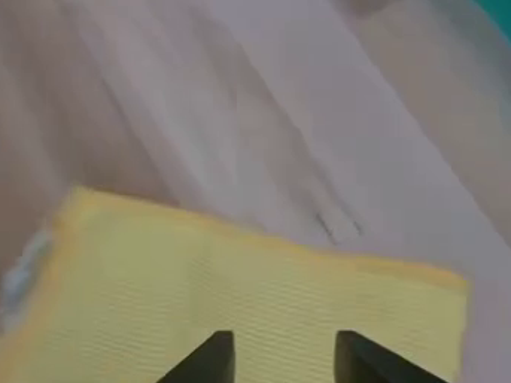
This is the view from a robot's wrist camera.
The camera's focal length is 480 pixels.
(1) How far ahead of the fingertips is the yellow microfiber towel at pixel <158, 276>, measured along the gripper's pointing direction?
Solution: 6.0 centimeters
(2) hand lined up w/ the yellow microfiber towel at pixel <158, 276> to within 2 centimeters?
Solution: no
